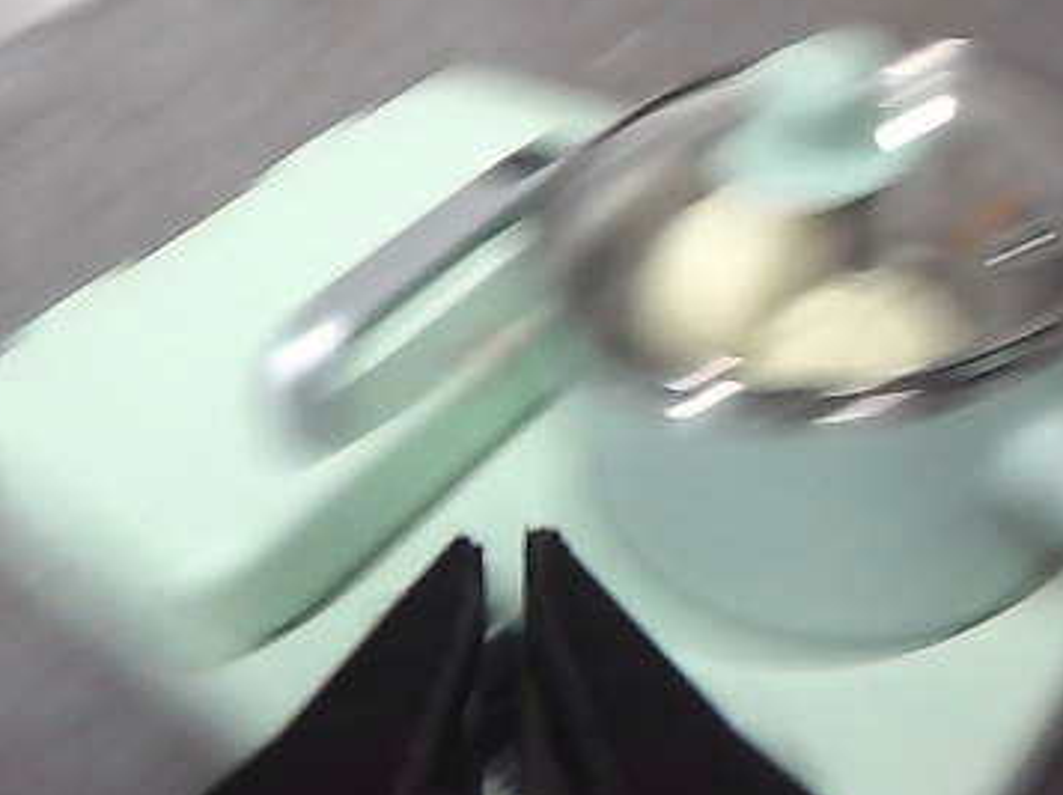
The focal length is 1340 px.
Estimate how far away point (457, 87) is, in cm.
58.5
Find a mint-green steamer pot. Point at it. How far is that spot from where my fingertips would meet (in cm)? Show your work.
Where the fingertips would meet: pixel (508, 580), depth ~ 12.3 cm
Mint-green steamer pot: pixel (873, 513), depth ~ 32.7 cm
Ahead = object depth - fingertip depth = 32.7 - 12.3 = 20.4 cm
Right of the fingertips ~ 9.1 cm
Down from the fingertips ~ 3.3 cm
Straight-line distance = sqrt(ahead**2 + right**2 + down**2) = sqrt(20.4**2 + 9.1**2 + 3.3**2) = 22.6 cm
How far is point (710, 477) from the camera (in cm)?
33.3
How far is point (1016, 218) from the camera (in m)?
0.360
